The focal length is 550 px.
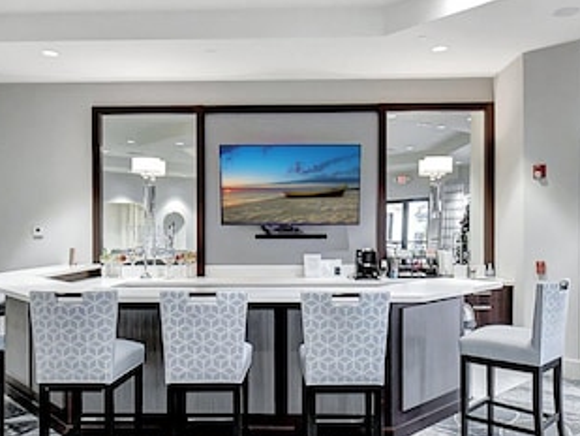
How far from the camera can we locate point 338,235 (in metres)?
6.01

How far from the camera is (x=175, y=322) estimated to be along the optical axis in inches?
110

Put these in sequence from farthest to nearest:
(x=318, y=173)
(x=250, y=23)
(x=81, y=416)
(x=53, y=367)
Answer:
(x=318, y=173) → (x=250, y=23) → (x=81, y=416) → (x=53, y=367)

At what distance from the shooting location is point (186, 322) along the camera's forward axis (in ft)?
9.11

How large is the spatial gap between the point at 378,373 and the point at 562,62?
3.69 meters

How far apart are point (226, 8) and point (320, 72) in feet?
4.43

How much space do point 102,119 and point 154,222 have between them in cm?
129

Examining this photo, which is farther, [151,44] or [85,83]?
[85,83]

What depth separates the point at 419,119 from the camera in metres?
6.21

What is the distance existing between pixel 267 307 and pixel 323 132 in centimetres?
302

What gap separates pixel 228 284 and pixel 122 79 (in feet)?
8.93

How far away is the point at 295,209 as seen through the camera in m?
6.01

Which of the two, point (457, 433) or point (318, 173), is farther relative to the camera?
point (318, 173)

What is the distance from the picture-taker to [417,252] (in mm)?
6144

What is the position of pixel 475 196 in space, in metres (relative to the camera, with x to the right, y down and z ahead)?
(2.03, -0.23, 6.01)

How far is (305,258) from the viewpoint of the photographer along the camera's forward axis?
229 inches

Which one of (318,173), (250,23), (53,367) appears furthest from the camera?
(318,173)

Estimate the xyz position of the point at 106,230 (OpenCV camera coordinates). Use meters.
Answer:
(-2.10, 0.14, 6.28)

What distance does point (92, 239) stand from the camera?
6.18m

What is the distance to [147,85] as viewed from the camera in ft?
20.2

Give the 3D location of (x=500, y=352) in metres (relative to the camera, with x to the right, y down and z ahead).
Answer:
(1.22, 0.78, 3.18)

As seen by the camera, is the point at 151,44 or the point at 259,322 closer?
the point at 259,322

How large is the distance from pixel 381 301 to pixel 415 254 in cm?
350
